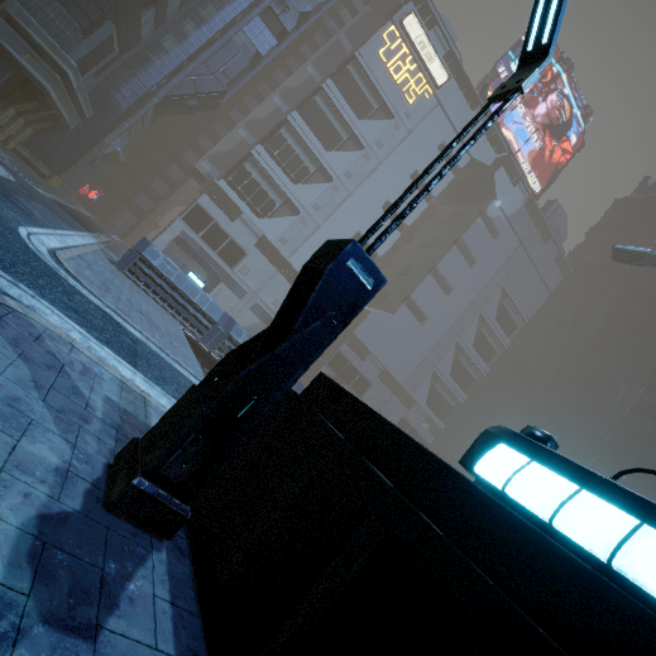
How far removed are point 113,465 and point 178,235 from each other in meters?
43.7

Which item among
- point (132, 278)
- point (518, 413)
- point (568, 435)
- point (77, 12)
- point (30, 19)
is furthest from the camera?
point (518, 413)

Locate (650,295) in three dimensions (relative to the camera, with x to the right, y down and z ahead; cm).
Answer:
(5216, -550, 6667)

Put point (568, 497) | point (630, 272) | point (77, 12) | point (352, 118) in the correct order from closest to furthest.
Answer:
point (568, 497)
point (77, 12)
point (352, 118)
point (630, 272)

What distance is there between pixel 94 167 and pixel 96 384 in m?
40.1

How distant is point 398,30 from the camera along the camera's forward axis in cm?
4929

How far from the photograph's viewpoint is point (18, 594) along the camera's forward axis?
81.5 inches

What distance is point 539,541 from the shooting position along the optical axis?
84.3 inches

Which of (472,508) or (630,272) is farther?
(630,272)

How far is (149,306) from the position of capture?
644 inches

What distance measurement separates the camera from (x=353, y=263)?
373cm

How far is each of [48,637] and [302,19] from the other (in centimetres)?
5169

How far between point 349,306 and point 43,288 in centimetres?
589

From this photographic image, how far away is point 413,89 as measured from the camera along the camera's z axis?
51644 millimetres

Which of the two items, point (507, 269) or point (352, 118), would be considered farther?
point (507, 269)

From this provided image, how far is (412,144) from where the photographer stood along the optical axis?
5337cm

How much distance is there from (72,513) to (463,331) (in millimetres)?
64935

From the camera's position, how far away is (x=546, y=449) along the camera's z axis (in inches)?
95.7

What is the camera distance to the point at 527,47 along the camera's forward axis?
4.57m

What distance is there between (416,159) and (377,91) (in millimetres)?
10020

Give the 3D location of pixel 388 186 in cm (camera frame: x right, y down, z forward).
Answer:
(801, -1892, 5312)

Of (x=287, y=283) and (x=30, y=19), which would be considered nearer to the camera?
(x=30, y=19)

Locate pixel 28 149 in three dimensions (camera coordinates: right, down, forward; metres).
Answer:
(-23.35, -13.92, 30.31)
